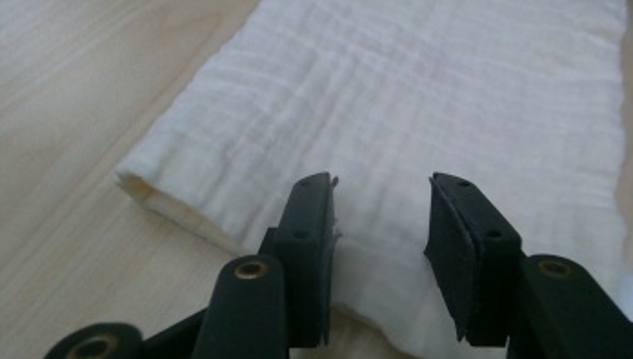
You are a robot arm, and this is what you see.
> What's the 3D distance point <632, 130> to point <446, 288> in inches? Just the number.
4.9
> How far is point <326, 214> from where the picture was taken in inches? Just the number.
3.4
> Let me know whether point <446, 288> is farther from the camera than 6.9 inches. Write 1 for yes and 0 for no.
0
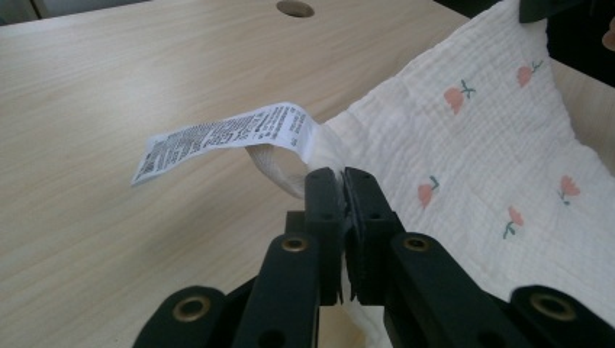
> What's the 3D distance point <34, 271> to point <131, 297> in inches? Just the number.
1.9
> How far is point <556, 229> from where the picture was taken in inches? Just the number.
9.0
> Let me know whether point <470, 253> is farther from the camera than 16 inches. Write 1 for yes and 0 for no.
0
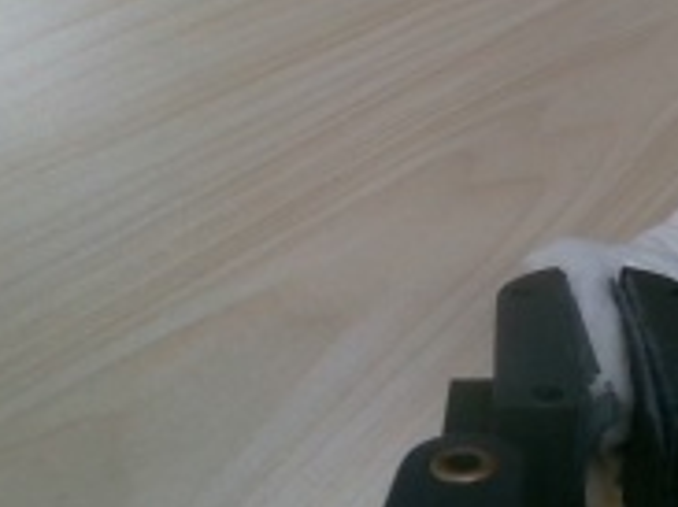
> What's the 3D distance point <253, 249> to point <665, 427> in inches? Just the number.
6.0
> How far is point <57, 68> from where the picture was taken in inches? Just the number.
9.8
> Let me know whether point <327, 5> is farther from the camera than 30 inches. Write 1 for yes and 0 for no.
0
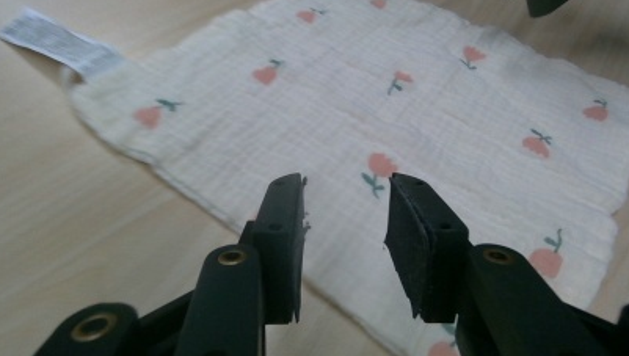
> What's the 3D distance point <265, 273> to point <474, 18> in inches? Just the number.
12.8
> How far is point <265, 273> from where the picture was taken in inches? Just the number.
3.0
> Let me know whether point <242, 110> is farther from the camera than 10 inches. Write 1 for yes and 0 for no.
0
